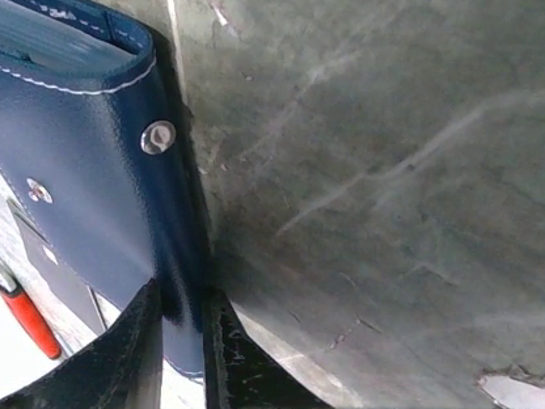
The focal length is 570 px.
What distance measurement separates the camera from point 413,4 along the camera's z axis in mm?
64

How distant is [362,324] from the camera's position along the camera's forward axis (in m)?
0.114

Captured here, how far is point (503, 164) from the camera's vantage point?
2.72 inches

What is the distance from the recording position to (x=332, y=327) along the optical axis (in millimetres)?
123

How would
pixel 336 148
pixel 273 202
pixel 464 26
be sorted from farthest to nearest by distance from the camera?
pixel 273 202, pixel 336 148, pixel 464 26

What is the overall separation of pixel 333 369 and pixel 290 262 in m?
0.034

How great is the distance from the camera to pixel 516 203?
71 millimetres

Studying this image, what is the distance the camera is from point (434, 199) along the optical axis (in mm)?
80

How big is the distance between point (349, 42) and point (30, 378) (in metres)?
0.756

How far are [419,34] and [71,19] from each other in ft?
0.232

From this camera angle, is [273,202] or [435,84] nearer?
[435,84]

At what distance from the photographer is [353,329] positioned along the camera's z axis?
4.62 inches

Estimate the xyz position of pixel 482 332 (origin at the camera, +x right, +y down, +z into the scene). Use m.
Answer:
(0.032, 0.020, 0.091)

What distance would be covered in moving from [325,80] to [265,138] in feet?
0.066

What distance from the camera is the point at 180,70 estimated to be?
100mm

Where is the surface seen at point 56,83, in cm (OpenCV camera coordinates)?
(-3.7, -2.1, 9.5)

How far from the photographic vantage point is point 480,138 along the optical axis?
69 millimetres

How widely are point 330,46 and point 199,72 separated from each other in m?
0.030

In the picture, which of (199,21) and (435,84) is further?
(199,21)

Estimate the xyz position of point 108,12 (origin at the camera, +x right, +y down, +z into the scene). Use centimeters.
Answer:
(-2.9, -3.4, 9.9)

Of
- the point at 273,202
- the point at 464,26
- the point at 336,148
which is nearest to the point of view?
the point at 464,26

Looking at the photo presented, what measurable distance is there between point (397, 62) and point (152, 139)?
48 mm

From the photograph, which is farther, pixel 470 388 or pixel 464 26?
pixel 470 388
